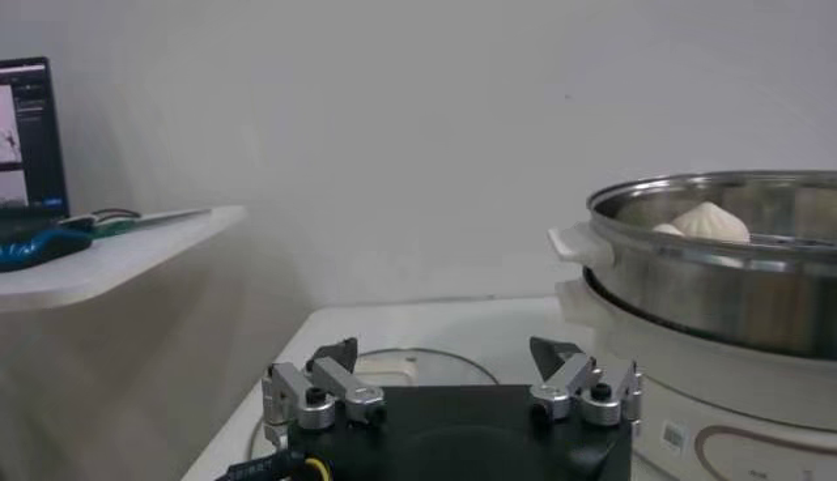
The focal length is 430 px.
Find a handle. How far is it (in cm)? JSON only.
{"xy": [580, 245], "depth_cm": 37.9}
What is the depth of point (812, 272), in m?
0.253
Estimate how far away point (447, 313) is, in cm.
71.8
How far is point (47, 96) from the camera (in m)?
0.652
